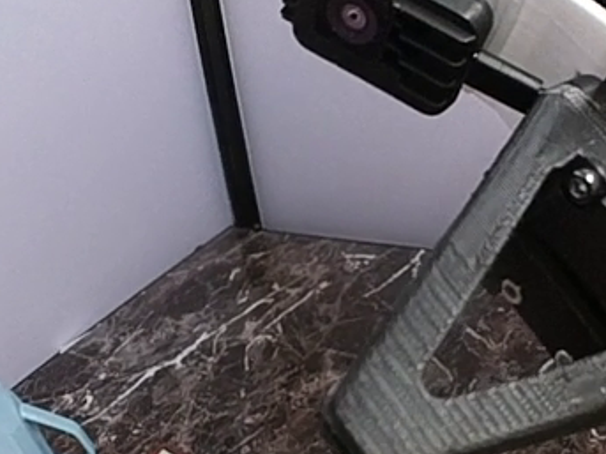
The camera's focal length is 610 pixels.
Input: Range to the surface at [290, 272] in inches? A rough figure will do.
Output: 28 in.
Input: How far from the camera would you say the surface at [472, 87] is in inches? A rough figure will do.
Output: 6 in.
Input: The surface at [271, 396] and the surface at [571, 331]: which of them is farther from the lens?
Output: The surface at [271, 396].
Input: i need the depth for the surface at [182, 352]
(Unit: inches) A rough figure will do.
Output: 24 in.
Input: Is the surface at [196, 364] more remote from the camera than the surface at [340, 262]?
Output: No.
